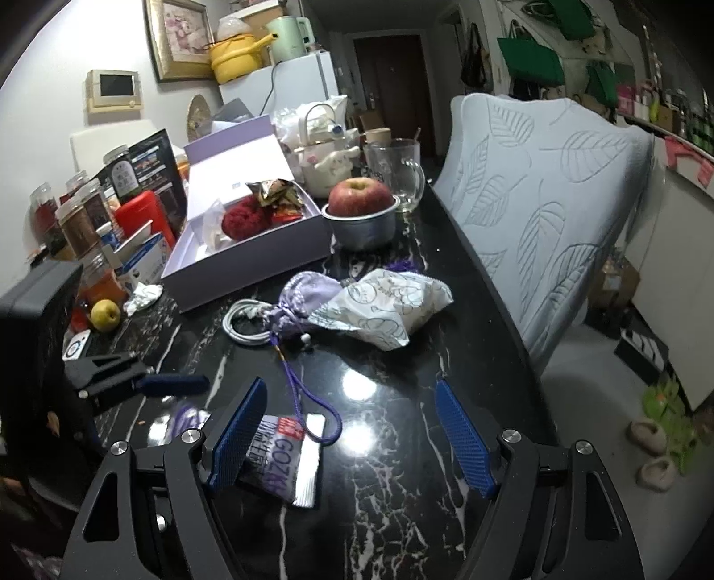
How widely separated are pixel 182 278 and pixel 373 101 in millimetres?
3866

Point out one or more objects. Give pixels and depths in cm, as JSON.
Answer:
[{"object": "red woolly ball", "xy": [245, 219], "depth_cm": 41.5}, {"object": "white printed soft bag", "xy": [384, 308], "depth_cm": 20.4}, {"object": "lilac drawstring cloth pouch", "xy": [303, 296], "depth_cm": 24.1}, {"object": "open lavender cardboard box", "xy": [249, 263], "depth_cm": 31.8}]

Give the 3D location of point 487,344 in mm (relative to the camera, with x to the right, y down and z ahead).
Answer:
(112, 33, 205)

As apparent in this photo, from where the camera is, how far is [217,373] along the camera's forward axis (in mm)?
232

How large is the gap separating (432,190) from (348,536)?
0.53 metres

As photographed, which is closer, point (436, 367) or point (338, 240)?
point (436, 367)

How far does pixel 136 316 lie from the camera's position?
13.32 inches

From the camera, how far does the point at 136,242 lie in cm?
36.9

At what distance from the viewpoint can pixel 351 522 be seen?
125 millimetres

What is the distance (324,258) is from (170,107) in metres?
0.97

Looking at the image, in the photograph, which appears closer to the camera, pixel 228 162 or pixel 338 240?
pixel 338 240

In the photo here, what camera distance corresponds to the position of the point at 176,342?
276 millimetres

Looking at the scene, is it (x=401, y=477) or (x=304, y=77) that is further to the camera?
(x=304, y=77)

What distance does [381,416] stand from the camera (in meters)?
0.18

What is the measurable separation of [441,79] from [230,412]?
3.90 m

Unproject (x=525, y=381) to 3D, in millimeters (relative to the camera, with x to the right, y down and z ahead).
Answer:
(131, 58, 171)

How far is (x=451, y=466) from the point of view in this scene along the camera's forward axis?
0.462 ft

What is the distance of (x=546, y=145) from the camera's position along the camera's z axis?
0.29 m
